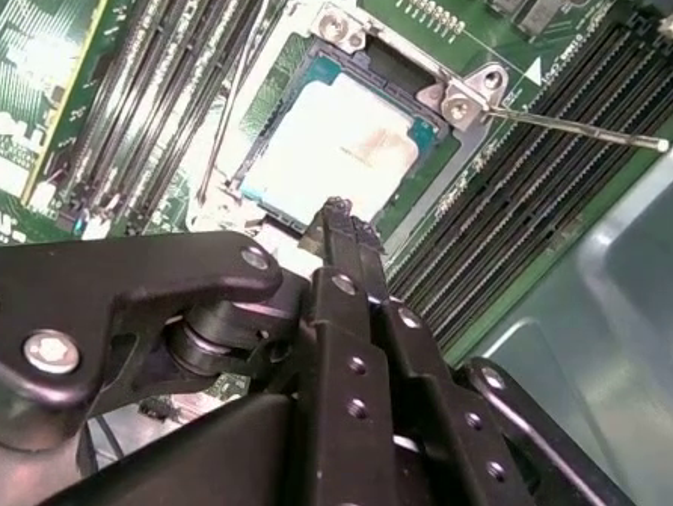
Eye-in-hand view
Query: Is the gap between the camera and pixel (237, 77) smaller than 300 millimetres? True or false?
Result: True
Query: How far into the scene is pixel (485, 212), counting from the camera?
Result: Approximately 21.3 centimetres
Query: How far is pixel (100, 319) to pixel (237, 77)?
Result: Approximately 13.0 centimetres
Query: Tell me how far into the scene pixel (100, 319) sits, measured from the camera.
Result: Approximately 7.7 centimetres
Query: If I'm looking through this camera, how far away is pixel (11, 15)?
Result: Approximately 18.1 centimetres
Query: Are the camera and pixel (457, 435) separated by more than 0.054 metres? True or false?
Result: True
